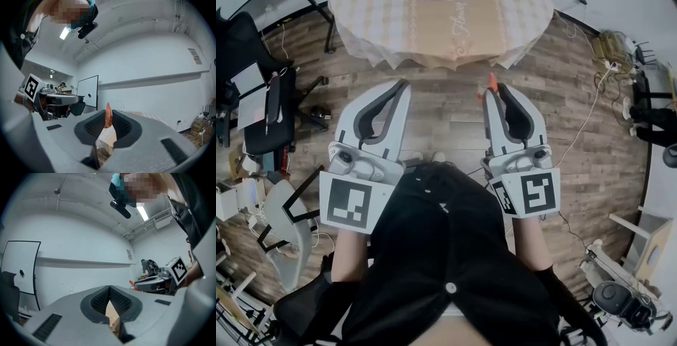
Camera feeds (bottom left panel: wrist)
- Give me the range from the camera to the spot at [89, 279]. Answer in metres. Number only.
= 1.133
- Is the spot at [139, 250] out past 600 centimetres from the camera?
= No
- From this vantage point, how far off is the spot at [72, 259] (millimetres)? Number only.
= 905
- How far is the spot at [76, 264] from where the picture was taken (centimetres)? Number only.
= 106.3
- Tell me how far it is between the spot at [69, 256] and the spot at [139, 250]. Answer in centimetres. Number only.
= 305.7
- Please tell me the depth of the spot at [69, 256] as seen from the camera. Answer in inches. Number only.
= 34.5
